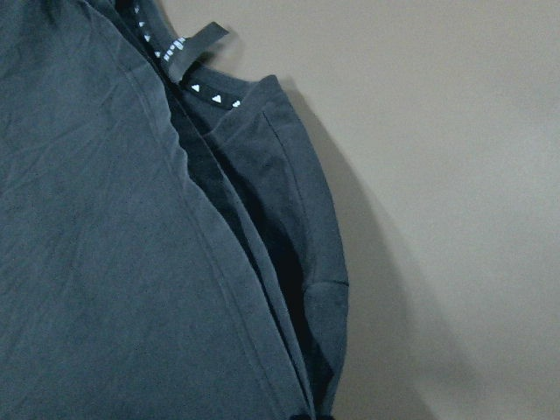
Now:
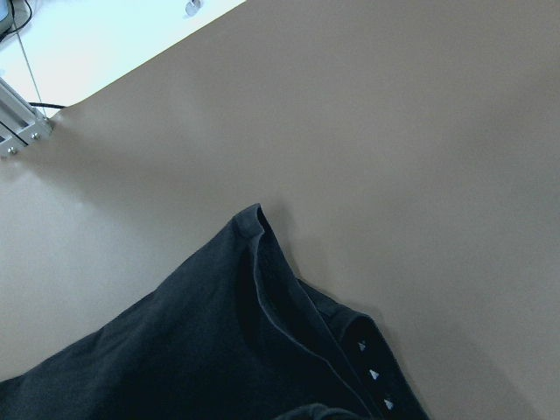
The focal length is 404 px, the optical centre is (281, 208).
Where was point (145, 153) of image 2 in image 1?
out of view
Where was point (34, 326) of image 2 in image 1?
out of view
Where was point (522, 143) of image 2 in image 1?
out of view
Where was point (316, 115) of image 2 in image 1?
out of view
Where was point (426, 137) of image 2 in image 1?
out of view
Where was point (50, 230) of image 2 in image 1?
out of view
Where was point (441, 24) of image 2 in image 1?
out of view
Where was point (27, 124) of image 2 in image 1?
out of view
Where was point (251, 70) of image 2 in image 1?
out of view
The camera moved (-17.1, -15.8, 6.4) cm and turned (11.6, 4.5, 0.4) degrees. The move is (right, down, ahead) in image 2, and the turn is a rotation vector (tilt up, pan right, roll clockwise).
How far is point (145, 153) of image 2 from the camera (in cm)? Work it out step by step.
Same point in image 1: out of view, so can't triangulate
Estimated depth ≈ 44.5 cm
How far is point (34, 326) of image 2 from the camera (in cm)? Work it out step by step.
Same point in image 1: out of view, so can't triangulate
Estimated depth ≈ 36.8 cm
